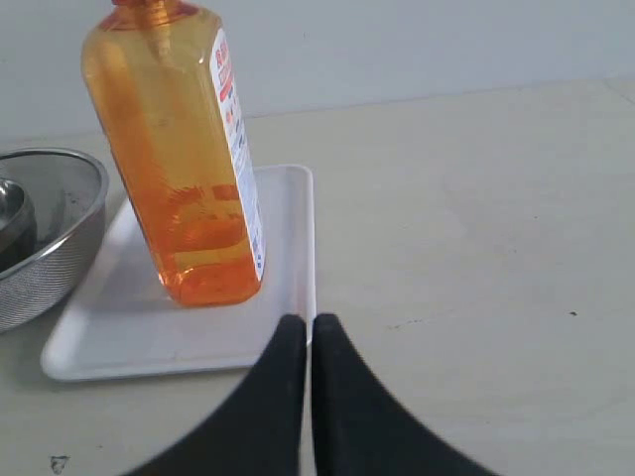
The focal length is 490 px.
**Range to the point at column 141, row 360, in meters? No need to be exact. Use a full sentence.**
The range from the camera to the point at column 141, row 360 is 0.34 meters.

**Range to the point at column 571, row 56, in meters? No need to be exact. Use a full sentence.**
The range from the camera to the point at column 571, row 56 is 0.61 meters.

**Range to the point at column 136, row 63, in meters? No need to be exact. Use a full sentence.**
The range from the camera to the point at column 136, row 63 is 0.27 meters.

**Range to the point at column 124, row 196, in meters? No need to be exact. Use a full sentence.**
The range from the camera to the point at column 124, row 196 is 0.52 meters.

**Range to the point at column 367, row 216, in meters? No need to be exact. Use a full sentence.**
The range from the camera to the point at column 367, row 216 is 0.45 meters.

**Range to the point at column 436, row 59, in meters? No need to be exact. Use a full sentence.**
The range from the camera to the point at column 436, row 59 is 0.61 meters.

